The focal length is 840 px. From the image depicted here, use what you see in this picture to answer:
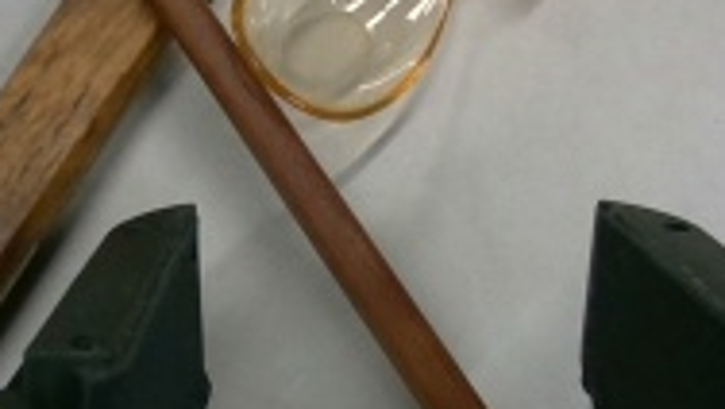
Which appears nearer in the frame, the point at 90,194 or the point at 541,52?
the point at 90,194

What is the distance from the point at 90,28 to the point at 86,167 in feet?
0.064

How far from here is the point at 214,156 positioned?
0.125 meters

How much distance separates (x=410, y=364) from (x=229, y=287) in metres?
0.029

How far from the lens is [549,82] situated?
14.1 cm

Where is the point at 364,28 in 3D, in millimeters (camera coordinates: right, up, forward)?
(0, 28, 135)

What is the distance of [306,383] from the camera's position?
0.392 ft

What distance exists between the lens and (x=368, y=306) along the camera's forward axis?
112 millimetres

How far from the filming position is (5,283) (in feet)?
0.350

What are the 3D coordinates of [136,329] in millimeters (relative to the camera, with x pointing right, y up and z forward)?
(-19, -11, 71)

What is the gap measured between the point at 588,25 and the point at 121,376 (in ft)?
0.355

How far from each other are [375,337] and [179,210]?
3.2 cm

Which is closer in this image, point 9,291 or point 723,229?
point 9,291

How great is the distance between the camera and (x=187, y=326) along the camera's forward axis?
0.088m

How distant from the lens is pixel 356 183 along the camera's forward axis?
0.129 metres

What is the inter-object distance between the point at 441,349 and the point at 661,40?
0.072 metres

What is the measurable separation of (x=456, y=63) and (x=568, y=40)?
0.021 m

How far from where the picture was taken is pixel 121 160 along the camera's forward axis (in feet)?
0.401

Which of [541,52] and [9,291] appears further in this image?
[541,52]

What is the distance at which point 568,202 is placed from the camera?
136mm

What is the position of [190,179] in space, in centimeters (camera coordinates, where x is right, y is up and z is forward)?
(-2.6, 0.4, 12.4)
